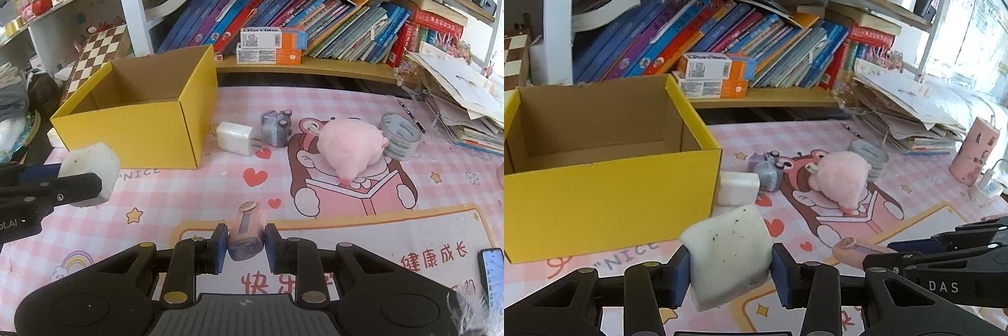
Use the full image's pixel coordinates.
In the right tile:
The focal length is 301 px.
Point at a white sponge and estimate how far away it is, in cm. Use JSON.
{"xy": [729, 256], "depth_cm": 14.6}
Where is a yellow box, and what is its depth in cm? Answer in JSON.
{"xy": [593, 198], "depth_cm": 25.4}
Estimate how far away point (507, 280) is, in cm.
23.8
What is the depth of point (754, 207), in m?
0.17
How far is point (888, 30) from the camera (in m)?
0.72
